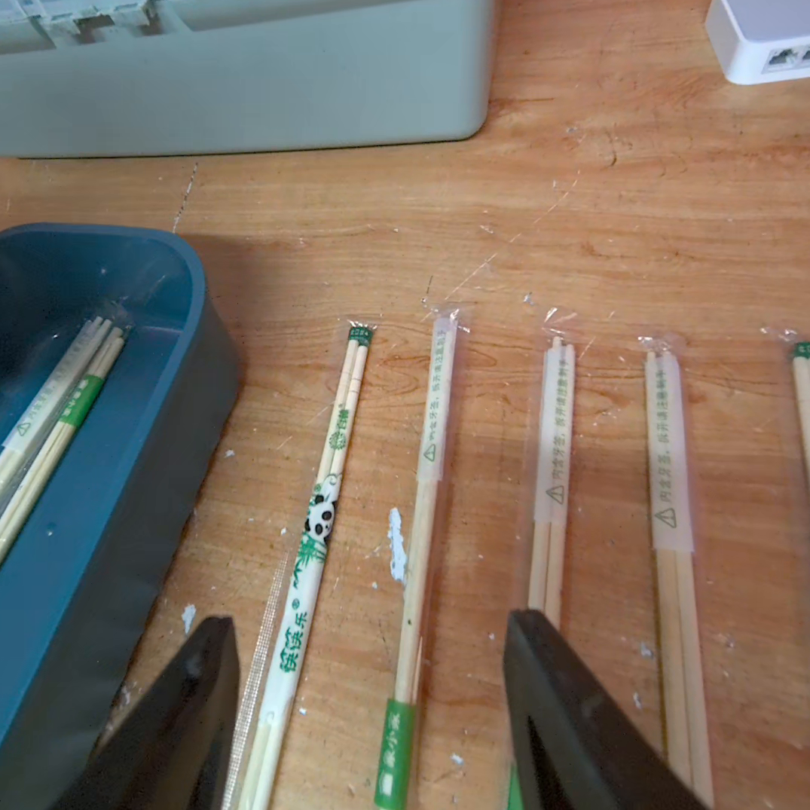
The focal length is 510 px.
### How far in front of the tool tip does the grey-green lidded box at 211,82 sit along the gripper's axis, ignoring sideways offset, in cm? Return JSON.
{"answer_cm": 28}

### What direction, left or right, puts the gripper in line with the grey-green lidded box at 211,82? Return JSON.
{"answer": "left"}

